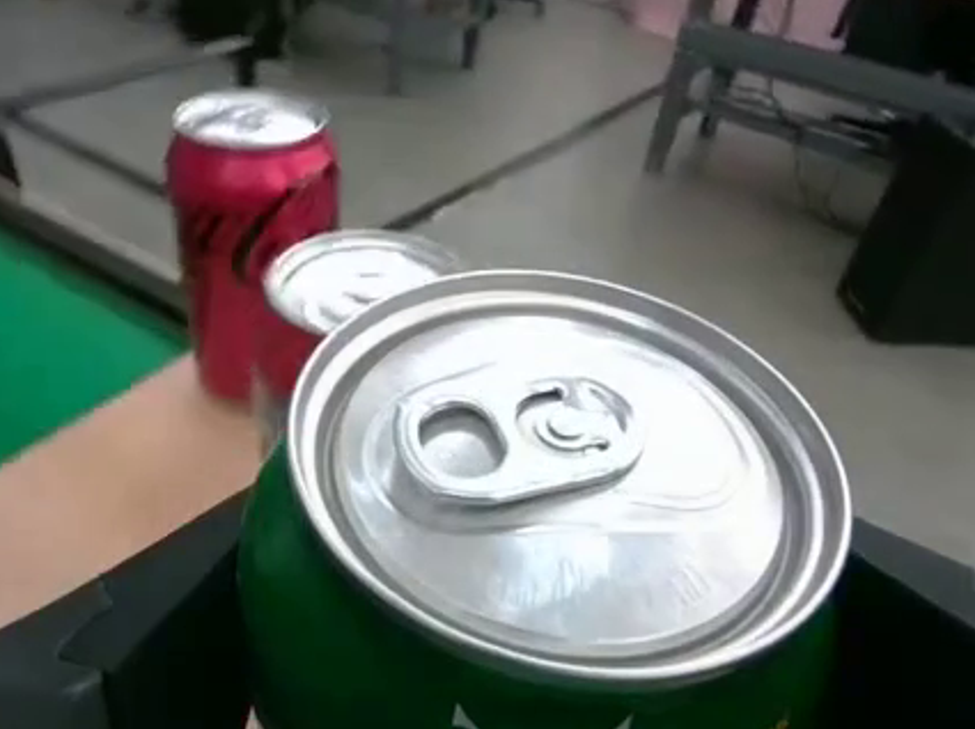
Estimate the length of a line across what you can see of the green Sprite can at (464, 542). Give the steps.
Actual span ≈ 6.1 cm
Edges: (244, 542), (847, 542)
Apparent span = 847 - 244 = 603 px
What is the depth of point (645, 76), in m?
3.640
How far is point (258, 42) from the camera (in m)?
3.092
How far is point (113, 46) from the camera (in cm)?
314.1
